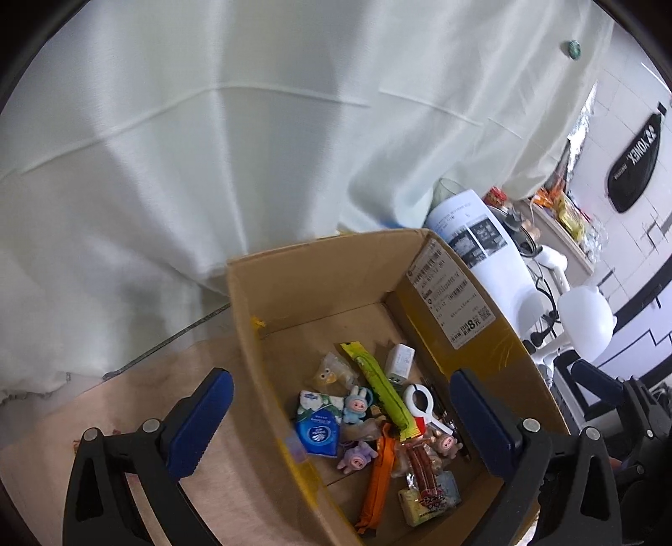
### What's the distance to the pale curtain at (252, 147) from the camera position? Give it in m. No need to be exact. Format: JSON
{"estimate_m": 0.22}

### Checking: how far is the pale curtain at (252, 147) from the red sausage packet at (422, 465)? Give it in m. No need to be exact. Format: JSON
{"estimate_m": 0.40}

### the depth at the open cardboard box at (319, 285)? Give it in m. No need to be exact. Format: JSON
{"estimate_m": 0.30}

